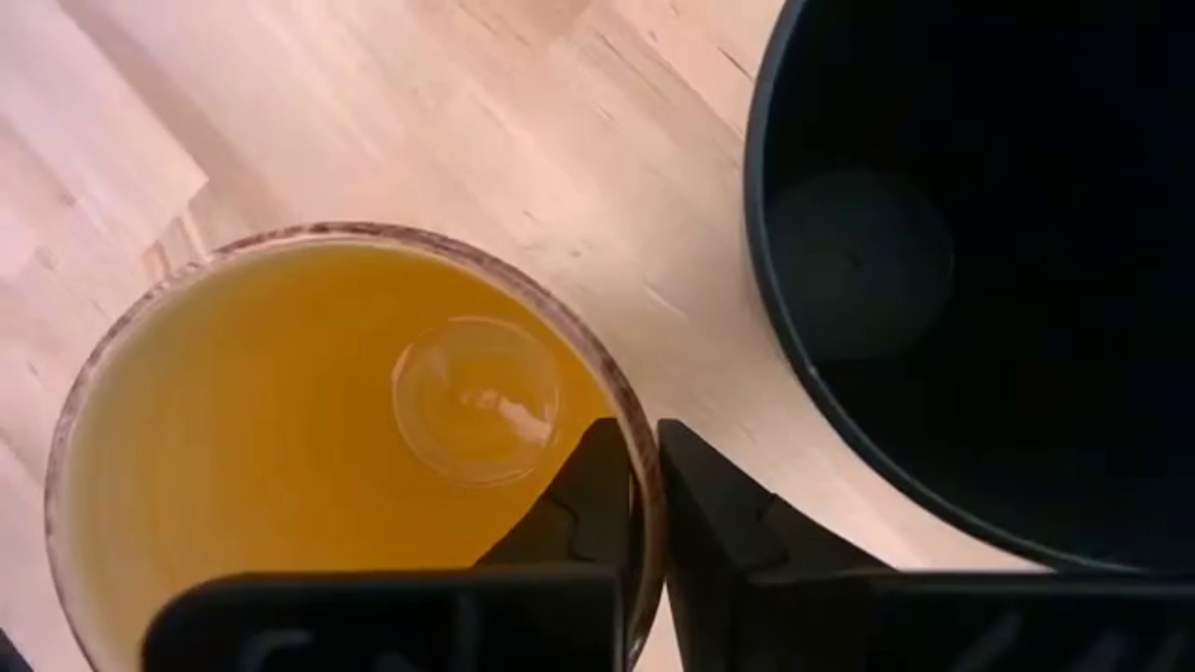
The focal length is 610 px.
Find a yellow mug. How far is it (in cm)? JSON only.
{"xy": [338, 398], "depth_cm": 14.4}
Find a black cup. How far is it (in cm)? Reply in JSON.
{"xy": [927, 217], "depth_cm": 16.9}
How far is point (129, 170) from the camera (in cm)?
22.1
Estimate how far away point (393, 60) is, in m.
0.202
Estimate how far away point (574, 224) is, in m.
0.193
